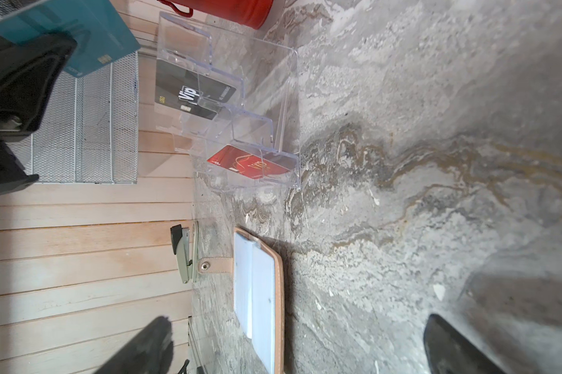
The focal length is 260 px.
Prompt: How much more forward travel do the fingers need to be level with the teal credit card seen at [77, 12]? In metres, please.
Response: roughly 0.111m

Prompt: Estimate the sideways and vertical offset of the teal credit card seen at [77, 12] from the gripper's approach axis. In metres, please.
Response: left 0.121m, up 0.102m

